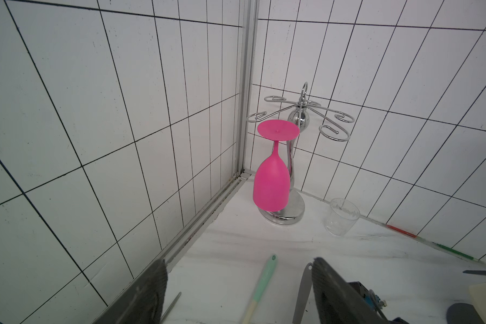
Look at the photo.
1. how far left-right is the grey handle @ 302,294 relative to the hand
Answer in inches. Roughly is fine.
5 to the right
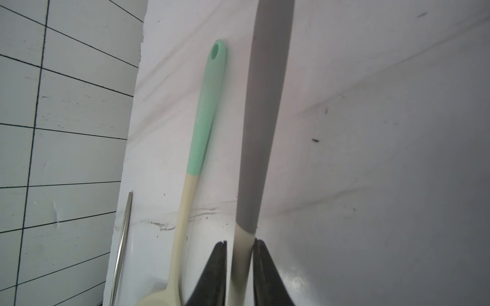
2. how far left-right is the mint handle @ 209,111 relative to the hand
Answer in inches. Roughly is fine.
1 to the left
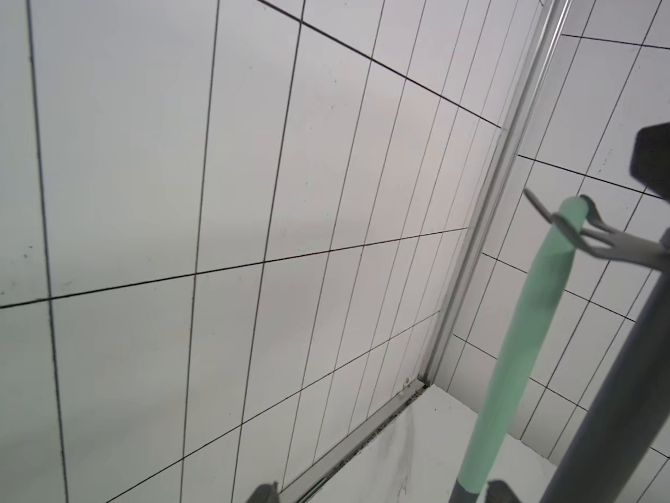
3. how far left-right is the pole @ 631,413 relative to the hand
Answer in inches. Roughly is fine.
3 to the right
